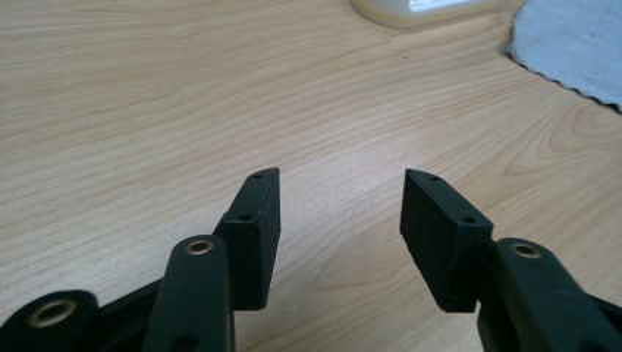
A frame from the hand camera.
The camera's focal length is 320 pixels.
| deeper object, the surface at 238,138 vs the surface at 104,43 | surface at 104,43 |
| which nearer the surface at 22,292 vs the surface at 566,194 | surface at 22,292 |
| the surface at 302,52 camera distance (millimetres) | 213 |
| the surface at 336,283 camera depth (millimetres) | 127 |
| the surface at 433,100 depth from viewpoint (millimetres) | 204 |
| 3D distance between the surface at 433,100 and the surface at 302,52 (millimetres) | 92 |
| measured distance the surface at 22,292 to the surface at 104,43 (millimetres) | 145 |
